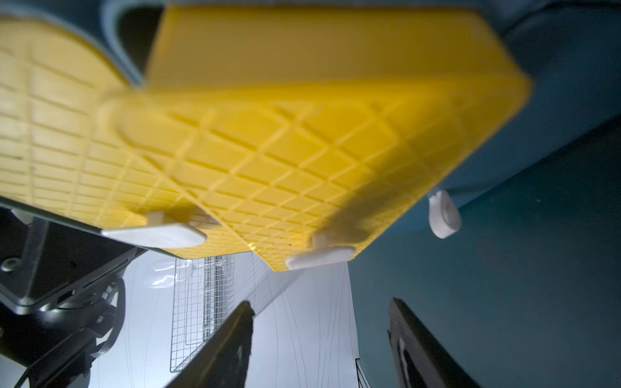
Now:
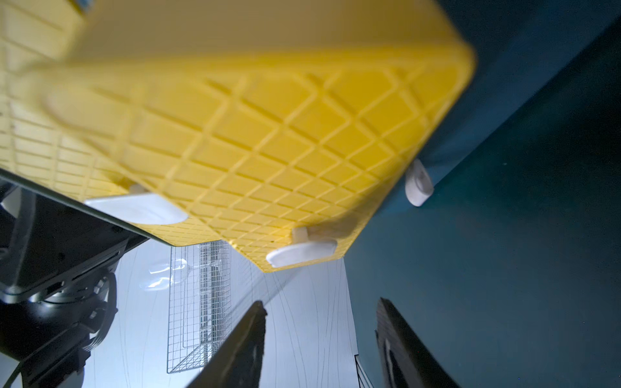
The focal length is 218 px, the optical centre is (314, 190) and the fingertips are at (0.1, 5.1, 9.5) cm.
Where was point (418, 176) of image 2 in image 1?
[443, 208]
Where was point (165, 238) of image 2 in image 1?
[176, 252]
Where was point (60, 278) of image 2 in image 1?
[72, 287]
